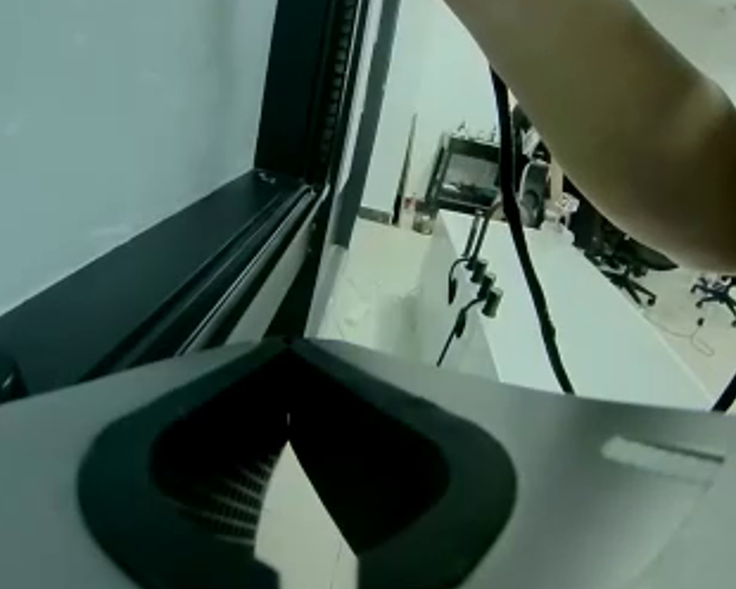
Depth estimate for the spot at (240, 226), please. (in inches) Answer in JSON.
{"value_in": 9.9}
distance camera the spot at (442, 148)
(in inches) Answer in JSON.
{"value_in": 128.6}
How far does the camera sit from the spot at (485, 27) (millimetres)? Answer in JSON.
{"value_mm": 146}
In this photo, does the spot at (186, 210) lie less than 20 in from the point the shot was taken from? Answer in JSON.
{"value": true}
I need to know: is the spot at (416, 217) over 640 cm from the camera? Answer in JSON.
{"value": false}
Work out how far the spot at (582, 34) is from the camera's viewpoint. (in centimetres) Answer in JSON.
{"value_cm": 12.8}
